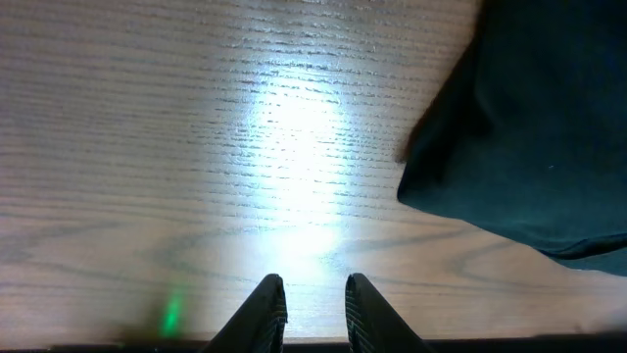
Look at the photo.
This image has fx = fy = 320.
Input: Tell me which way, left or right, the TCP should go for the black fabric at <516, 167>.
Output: right
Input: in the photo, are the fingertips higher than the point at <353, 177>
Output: no
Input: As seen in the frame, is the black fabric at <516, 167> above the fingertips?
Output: yes
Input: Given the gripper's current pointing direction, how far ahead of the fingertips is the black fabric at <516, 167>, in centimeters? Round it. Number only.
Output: 6
